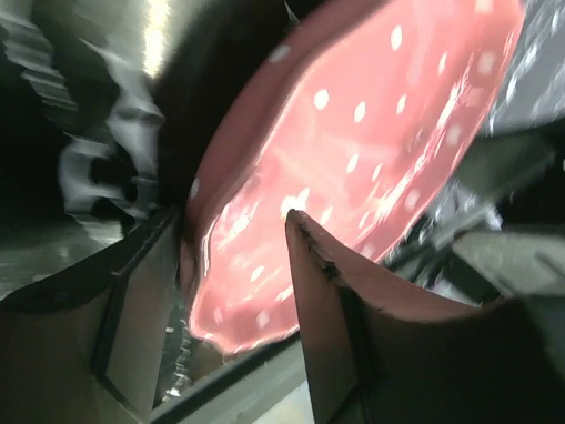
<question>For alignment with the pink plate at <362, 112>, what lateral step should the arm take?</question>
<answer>I'd say 0.051 meters to the right.</answer>
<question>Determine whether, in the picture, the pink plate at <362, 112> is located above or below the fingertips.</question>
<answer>In the picture, the pink plate at <362, 112> is above the fingertips.</answer>
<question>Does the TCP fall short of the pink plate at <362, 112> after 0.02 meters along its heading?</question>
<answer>Yes</answer>
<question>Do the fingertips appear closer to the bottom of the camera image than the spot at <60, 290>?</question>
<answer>No.</answer>
